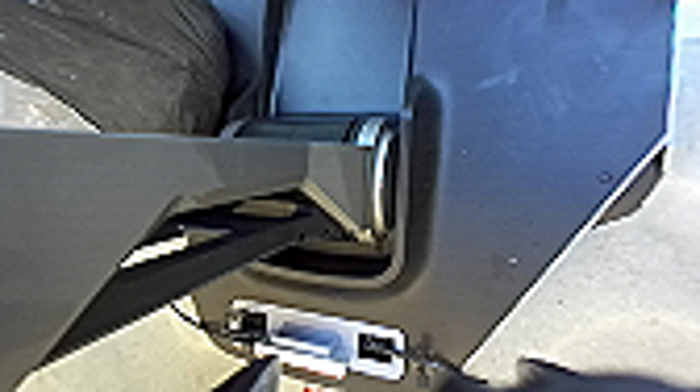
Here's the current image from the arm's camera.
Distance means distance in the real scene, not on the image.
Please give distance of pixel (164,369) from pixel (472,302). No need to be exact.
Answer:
90cm
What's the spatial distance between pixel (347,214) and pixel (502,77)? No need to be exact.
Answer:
20cm
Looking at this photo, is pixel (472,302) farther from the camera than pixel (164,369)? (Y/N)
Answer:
N
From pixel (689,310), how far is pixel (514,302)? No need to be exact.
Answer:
40cm
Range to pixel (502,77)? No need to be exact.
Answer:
35cm
